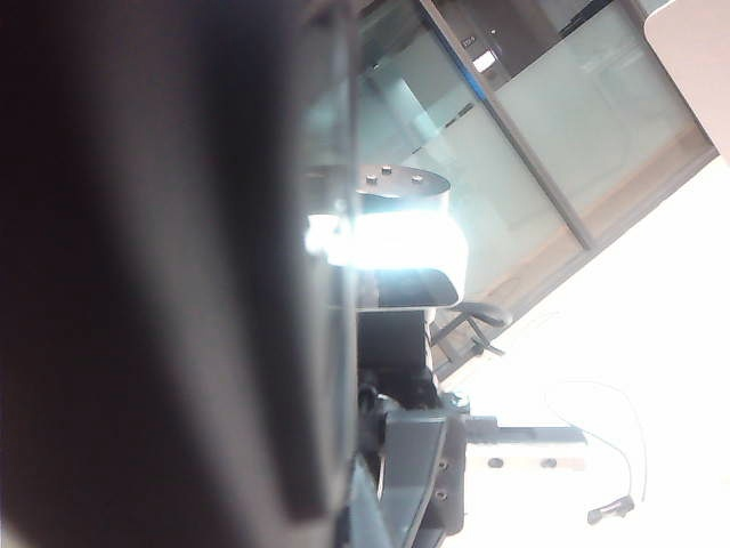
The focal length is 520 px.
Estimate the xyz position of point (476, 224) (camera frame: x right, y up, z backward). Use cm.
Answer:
(60.0, 27.5, -297.1)

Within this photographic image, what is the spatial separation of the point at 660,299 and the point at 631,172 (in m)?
2.503

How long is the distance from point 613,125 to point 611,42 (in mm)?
450

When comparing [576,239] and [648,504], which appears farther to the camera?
[576,239]

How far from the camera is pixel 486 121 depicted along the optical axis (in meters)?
2.930

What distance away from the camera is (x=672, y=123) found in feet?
9.717

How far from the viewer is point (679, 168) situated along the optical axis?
9.732 feet

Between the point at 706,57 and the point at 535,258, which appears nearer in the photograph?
the point at 706,57

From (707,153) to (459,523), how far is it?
11.233ft

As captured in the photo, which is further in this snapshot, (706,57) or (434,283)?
(706,57)

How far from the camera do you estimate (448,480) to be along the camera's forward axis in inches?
7.75

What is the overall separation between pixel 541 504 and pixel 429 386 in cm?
45.3

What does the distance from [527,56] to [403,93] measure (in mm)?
719

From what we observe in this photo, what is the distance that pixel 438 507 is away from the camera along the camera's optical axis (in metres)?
0.198

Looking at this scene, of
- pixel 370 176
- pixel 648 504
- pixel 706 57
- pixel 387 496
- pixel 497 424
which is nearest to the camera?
pixel 387 496

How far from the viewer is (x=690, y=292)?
0.739 meters

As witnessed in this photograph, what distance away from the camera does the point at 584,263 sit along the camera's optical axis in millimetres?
2969

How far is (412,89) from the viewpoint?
9.564 ft

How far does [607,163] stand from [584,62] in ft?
1.900

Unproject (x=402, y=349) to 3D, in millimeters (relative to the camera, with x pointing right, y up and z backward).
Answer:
(13, -34, -224)

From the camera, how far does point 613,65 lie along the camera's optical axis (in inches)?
115.04

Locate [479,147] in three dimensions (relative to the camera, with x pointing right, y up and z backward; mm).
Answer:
(612, 704, -2939)

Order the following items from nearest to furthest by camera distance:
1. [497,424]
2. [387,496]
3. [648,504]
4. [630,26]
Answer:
[387,496] → [497,424] → [648,504] → [630,26]
